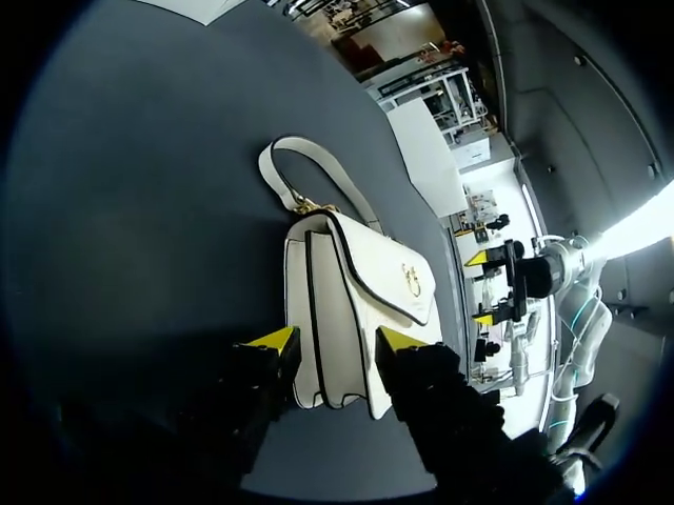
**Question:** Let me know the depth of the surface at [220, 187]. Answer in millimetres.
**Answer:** Depth: 130 mm.

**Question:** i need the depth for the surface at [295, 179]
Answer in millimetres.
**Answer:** Its depth is about 194 mm.

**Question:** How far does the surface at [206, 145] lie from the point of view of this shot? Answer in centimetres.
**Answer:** Somewhere near 12 cm.

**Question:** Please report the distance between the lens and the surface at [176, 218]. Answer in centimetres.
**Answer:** I'd say 10 cm.

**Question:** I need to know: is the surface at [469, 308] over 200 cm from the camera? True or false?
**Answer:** false

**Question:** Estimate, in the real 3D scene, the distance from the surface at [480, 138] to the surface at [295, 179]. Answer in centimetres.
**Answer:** Straight line: 544 cm.

